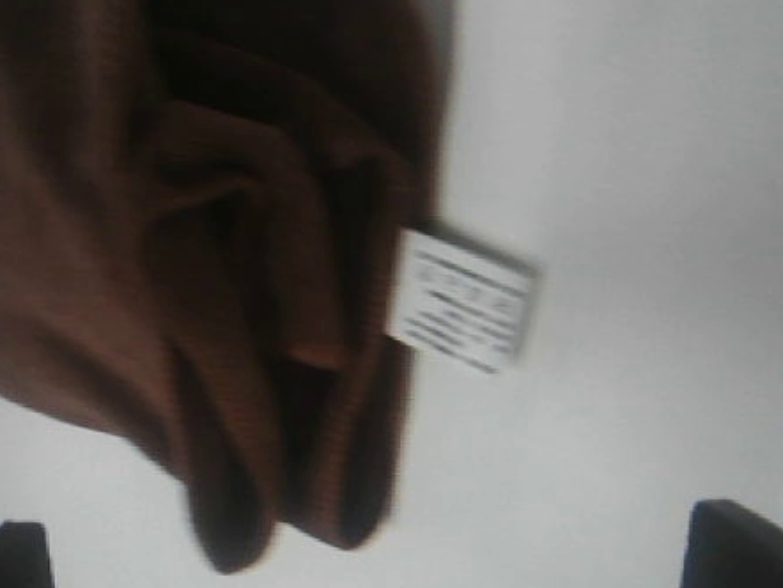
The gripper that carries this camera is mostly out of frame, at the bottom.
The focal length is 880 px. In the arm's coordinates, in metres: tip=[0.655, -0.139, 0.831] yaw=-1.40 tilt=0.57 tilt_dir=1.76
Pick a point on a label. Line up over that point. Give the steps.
Label: pixel (461, 301)
Going straight down, the gripper lands at: (554, 383)
Gap right in the picture ≈ -0.017 m
Gap up in the picture ≈ 0.017 m
Picture right, in the arm's axes = (cos(yaw), sin(yaw)) = (cos(-1.40), sin(-1.40)) = (0.170, -0.985)
Picture up, in the arm's axes = (-sin(yaw), cos(yaw)) = (0.985, 0.170)
Move = gap right × picture right + gap up × picture up = -0.017 × (0.170, -0.985) + 0.017 × (0.985, 0.170) = (0.014, 0.020) m
Target = tip + move = (0.655, -0.139) + (0.014, 0.020) = (0.669, -0.119) m
Length of the move = √(0.014² + 0.020²) = 0.024 m
Lined up already (within 0.02 m)? 0.024 ≥ 0.02, so no
